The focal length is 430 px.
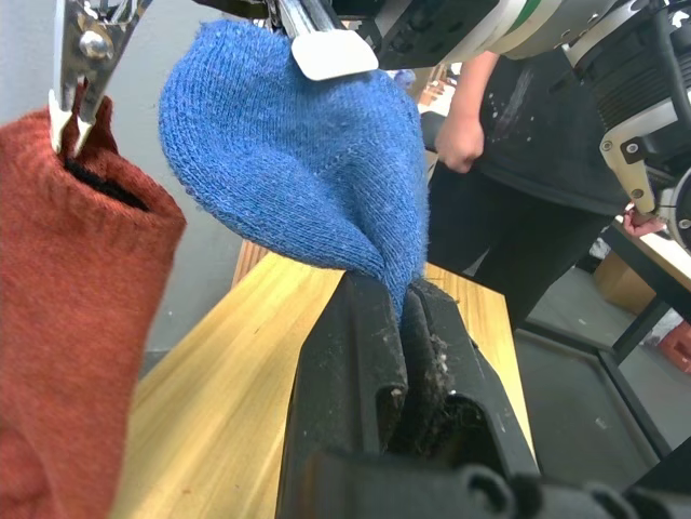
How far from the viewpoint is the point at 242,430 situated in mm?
294

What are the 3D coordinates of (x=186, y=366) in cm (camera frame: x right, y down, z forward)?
(-12.6, 8.7, 33.3)

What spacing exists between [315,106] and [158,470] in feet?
0.812

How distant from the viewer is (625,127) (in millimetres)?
207

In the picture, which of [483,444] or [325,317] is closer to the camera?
[483,444]

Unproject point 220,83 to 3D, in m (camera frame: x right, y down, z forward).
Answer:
(-0.027, -0.037, 0.093)

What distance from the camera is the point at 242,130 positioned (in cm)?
9.5

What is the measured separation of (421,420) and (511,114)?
713mm

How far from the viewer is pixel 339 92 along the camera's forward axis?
4.30 inches

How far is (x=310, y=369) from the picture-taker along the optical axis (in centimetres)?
6.5

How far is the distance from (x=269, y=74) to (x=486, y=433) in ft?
0.286

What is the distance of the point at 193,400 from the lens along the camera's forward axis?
0.306 meters

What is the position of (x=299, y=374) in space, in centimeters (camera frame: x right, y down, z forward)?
(-0.7, 1.8, 6.6)

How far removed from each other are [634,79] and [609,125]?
0.026 meters

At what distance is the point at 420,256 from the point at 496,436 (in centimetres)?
4.4

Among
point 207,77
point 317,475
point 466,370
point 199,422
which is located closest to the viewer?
point 317,475

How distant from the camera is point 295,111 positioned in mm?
104

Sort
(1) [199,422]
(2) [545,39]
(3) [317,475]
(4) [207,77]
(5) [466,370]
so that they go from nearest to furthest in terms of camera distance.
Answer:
(3) [317,475] → (5) [466,370] → (4) [207,77] → (2) [545,39] → (1) [199,422]

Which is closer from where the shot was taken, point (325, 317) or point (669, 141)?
point (325, 317)

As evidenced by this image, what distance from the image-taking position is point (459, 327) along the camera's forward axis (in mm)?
76

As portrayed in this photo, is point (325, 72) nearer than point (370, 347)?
No

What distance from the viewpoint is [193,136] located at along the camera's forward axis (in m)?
0.089

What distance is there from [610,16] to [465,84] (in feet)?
1.715
